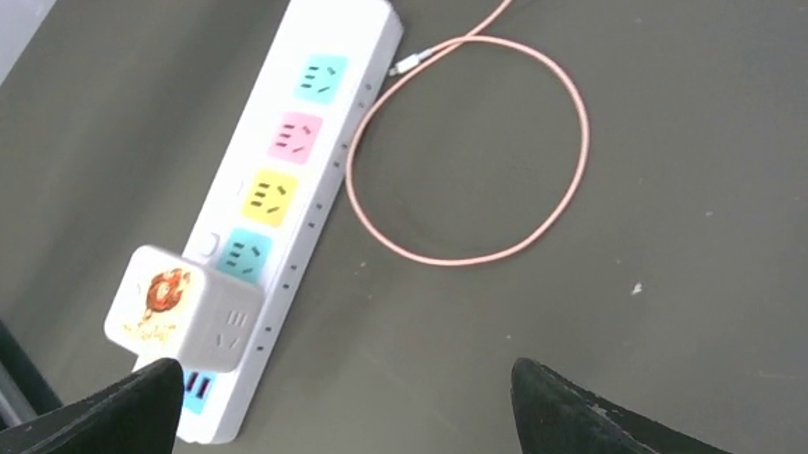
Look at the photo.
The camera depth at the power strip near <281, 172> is 34.7 centimetres.
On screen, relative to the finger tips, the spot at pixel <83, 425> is lower.
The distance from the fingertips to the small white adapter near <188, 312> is 15.7 centimetres.
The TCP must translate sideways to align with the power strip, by 4.6 centimetres to the left.
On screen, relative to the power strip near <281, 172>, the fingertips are lower.
